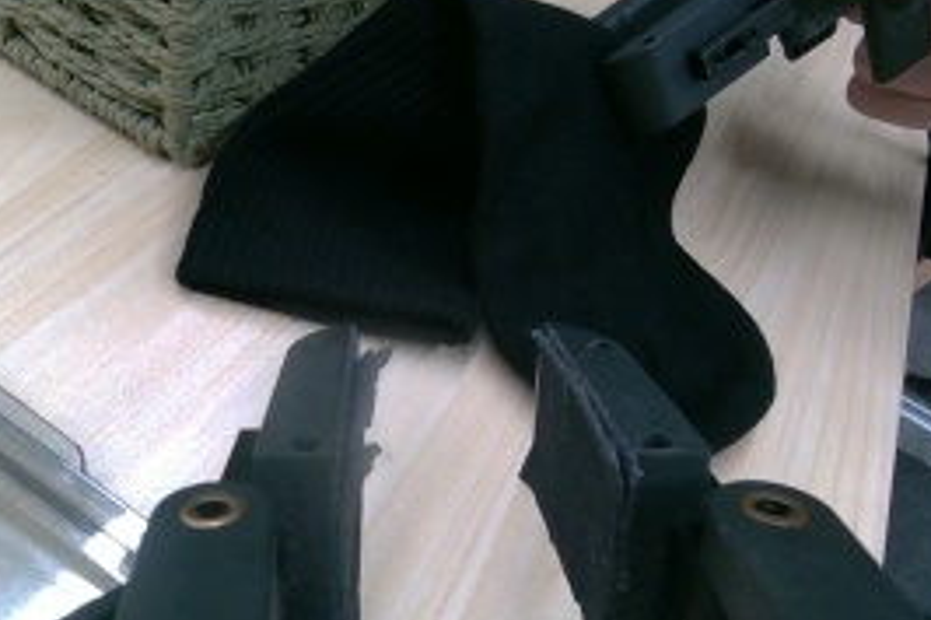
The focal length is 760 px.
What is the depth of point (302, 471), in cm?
6.5
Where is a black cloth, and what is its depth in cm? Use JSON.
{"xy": [435, 197], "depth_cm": 20.5}
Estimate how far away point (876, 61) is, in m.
0.202
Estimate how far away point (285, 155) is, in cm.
19.4
